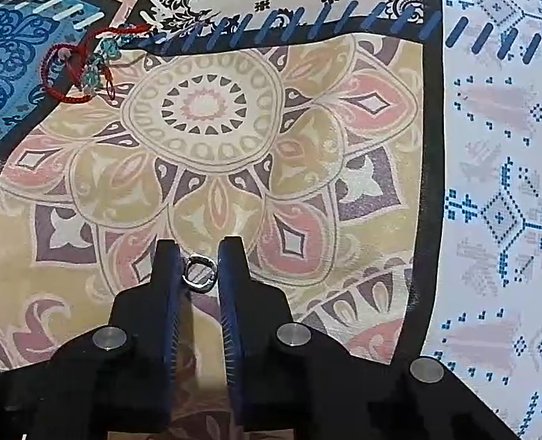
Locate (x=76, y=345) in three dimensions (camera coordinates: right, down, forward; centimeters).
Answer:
(-3.5, 2.5, 7.2)

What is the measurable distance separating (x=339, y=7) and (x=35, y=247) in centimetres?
12.6

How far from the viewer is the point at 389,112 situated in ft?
0.40

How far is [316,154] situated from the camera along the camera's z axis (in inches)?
4.91

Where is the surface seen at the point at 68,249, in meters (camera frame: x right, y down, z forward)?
(-0.056, 0.010, 0.112)

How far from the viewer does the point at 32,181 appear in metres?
0.11

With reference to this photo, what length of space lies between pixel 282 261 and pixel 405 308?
3.6 cm

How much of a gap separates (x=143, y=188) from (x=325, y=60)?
2.80 inches

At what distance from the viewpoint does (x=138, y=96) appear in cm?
14.2

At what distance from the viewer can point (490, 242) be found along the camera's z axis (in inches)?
4.62

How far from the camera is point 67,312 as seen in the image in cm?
10.7

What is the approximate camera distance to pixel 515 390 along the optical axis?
0.354 ft

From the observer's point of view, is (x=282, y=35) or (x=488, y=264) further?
(x=282, y=35)

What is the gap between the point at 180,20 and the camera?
0.554 feet

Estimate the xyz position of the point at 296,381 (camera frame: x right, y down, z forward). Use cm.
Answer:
(0.6, 2.9, 7.5)

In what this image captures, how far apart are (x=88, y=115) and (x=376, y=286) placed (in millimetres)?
107

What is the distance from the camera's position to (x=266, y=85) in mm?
140

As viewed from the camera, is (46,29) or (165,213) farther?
(46,29)

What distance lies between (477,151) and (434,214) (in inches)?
1.04

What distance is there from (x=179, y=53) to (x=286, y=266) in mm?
94
